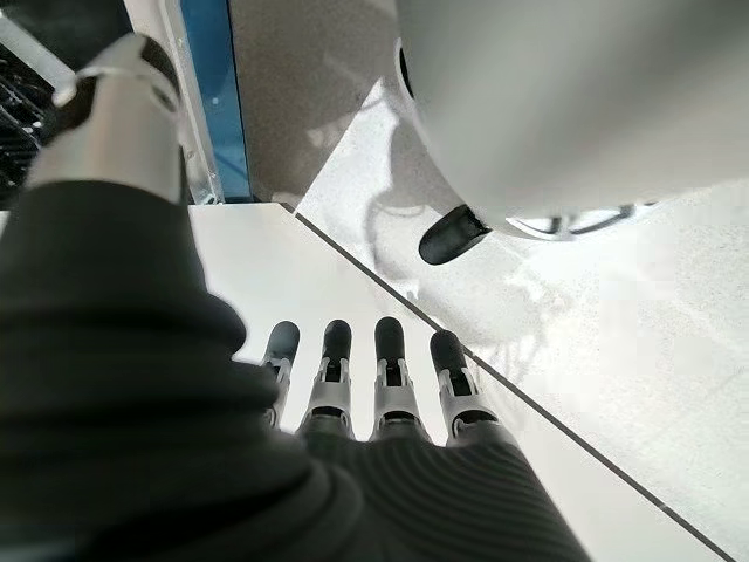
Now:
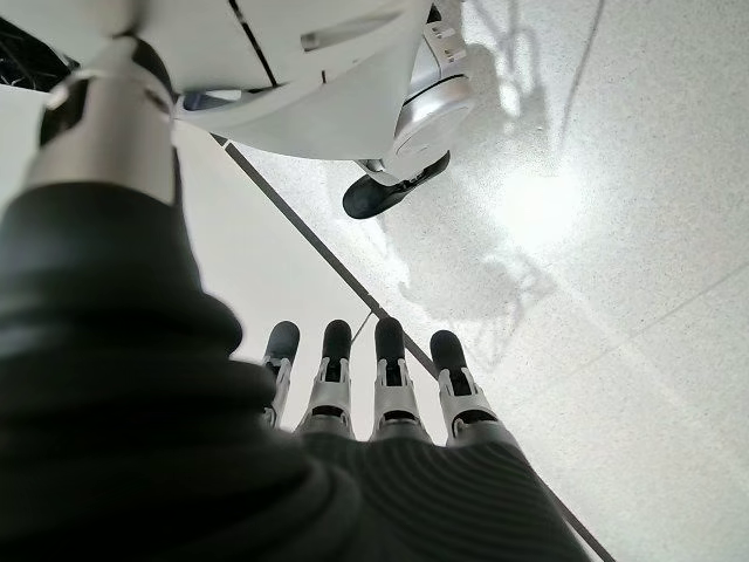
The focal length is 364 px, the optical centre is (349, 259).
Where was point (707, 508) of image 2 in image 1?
out of view
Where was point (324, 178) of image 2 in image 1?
[395, 231]
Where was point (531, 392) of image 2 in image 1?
[663, 428]
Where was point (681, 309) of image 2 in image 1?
out of view
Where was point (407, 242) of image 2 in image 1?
[494, 283]
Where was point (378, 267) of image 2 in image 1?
[465, 313]
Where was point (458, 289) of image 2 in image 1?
[559, 326]
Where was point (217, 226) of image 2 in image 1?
[326, 305]
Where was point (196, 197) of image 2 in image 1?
[300, 279]
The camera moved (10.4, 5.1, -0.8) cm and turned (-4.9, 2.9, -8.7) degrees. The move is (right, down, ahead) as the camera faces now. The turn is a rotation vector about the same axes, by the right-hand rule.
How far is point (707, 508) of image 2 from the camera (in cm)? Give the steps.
In image 1: out of view, so can't triangulate
Depth ~ 61.4 cm
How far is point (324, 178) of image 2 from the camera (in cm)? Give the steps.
In image 1: (395, 231)
Lens distortion: small
Corrected for the turn = (395, 231) rotated by (4.9, -2.9, 8.7) degrees = (383, 206)
Disparity in x = 383 - 324 = 59 px
Pixels from centre = 383 - 349 = 34 px
Depth = (focal length * move right - pixels from centre * move ahead) / disparity = (364 * 10.4 - 34 * (-0.8)) / 59 = (3785.6 - (-27.2)) / 59 = 3812.8 / 59 = 64.6 cm
